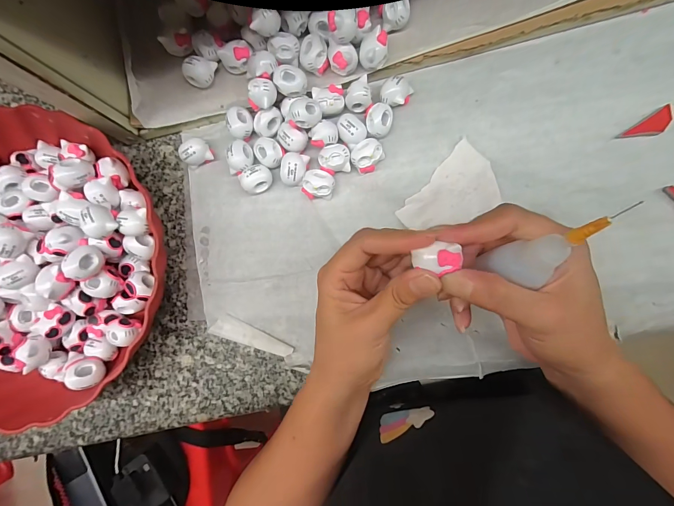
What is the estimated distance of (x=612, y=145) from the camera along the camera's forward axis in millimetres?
250

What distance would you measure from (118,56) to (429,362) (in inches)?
13.39

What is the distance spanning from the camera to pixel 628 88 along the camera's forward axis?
0.251 metres

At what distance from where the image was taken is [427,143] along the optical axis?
0.871 ft

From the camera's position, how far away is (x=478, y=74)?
26.3 cm

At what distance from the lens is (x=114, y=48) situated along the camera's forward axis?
0.259m

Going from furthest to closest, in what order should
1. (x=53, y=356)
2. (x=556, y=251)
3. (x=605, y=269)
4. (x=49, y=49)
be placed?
1. (x=53, y=356)
2. (x=605, y=269)
3. (x=49, y=49)
4. (x=556, y=251)

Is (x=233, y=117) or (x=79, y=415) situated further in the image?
(x=79, y=415)

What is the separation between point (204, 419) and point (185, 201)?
18.5cm

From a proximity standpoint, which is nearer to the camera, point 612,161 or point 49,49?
point 49,49

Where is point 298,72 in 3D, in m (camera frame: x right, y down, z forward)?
(-0.029, -0.135, 0.248)

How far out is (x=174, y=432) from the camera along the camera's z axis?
0.534 metres

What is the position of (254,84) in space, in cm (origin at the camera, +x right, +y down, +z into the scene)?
(-6.1, -12.6, 24.7)

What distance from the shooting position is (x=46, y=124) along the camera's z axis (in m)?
0.269

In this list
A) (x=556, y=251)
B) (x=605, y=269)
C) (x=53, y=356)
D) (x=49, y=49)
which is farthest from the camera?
(x=53, y=356)

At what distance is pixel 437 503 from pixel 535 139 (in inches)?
10.03

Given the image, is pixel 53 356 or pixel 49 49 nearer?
pixel 49 49

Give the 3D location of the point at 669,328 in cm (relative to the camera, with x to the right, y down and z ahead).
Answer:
(24.4, 5.5, 24.3)

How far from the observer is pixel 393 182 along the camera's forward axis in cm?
26.7

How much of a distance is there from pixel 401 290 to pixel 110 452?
1.972 feet

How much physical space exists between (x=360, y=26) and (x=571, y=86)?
169mm

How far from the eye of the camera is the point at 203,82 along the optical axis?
0.851 ft

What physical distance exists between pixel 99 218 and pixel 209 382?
0.152 meters
